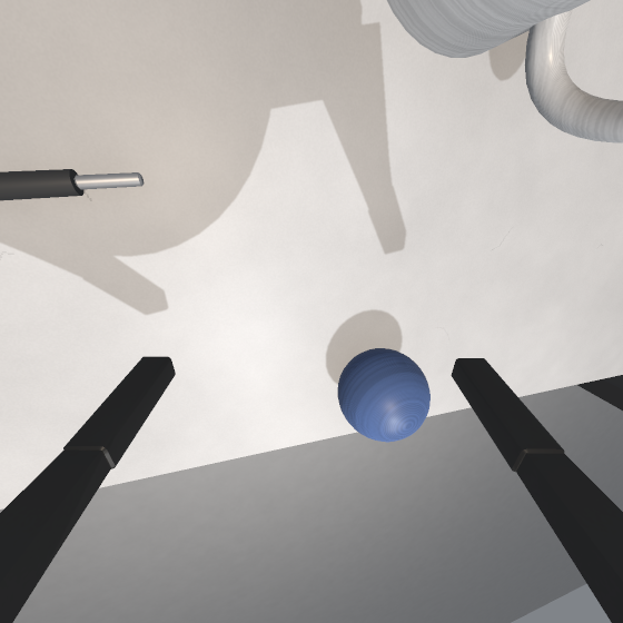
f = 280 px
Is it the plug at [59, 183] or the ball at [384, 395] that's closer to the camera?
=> the plug
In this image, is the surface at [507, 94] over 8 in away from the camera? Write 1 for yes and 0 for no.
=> 0
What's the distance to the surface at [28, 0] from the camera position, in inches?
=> approximately 2.8 in
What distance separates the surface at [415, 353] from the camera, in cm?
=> approximately 16.2 cm
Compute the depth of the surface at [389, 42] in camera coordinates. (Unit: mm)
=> approximately 98 mm
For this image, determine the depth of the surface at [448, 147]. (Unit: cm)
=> approximately 11.9 cm
